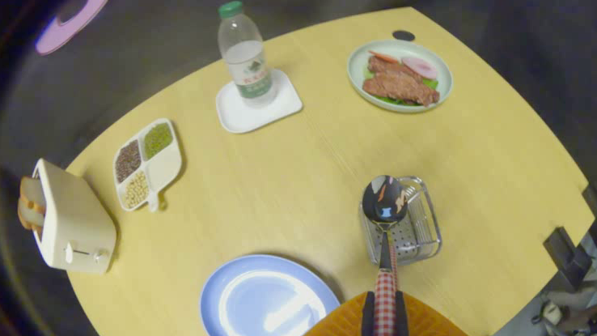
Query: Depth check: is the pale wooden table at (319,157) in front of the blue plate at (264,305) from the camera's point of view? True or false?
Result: False
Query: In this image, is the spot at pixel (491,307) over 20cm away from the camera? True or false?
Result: True
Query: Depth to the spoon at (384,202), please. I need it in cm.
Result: I'd estimate 19.6cm.
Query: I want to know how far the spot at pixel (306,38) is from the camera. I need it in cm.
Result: Around 55.1cm.
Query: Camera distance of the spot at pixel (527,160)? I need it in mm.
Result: The camera is 351mm from the spot at pixel (527,160).
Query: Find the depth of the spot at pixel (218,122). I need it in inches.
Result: Somewhere near 18.3in.
